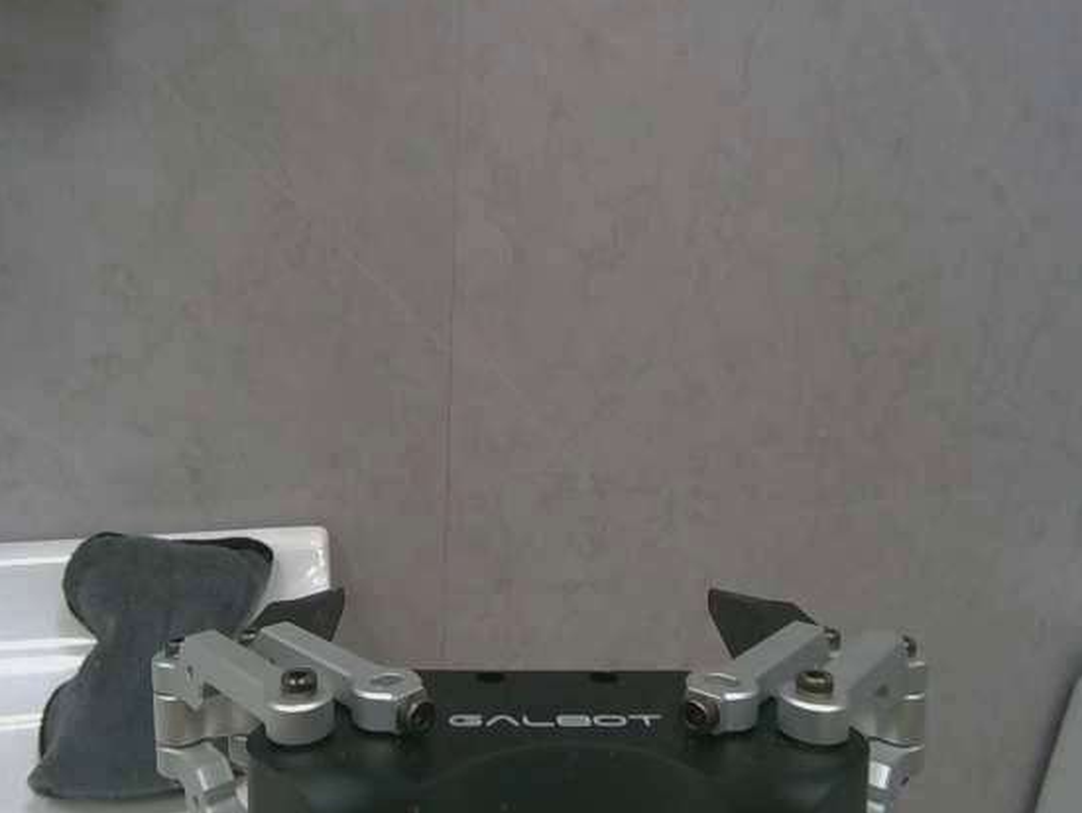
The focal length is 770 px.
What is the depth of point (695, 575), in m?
0.582
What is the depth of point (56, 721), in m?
0.366
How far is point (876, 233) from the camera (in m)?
0.527
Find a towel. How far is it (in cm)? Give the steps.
Position in the image: (136, 660)
Edge pixels: (128, 799), (173, 539)
Span in pixels = sqrt((173 - 128)^2 + (799 - 539)^2) = 264 px
Real span ≈ 13.7 cm
Distance = focal length * real span / span in pixels = 770 * 13.7 / 264 = 40.0 cm
